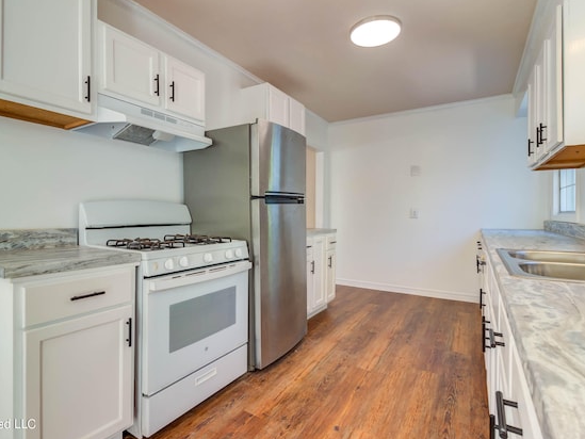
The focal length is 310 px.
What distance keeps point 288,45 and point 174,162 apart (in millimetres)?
1304

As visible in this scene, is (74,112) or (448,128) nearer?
(74,112)

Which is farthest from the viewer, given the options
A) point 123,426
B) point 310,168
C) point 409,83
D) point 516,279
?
point 310,168

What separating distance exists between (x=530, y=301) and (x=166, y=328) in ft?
4.85

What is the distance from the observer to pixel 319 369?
2.18 meters

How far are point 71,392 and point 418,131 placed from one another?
4210 millimetres

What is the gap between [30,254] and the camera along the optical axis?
54.0 inches

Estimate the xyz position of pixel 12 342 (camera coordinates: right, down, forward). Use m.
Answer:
(-0.99, 0.43, 1.07)

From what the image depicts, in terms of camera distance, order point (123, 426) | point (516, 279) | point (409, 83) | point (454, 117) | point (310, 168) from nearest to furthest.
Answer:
point (516, 279) < point (123, 426) < point (409, 83) < point (454, 117) < point (310, 168)

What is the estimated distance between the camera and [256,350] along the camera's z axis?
209 cm

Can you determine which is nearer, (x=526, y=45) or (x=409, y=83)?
(x=526, y=45)

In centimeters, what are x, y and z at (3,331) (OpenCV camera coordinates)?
(-105, 41, 110)

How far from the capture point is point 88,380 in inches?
50.4

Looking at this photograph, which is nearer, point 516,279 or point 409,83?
point 516,279

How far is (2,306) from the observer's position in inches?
43.5

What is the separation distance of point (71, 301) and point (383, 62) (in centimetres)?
285

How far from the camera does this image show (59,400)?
1.19 metres

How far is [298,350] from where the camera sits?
8.13 feet

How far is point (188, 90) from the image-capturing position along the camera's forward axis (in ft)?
6.68

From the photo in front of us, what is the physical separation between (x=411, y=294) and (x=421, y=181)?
1483 mm

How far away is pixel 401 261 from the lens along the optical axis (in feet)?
13.7

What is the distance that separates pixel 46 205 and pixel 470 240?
410 centimetres

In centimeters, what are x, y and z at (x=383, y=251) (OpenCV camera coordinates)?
(125, 45, 429)
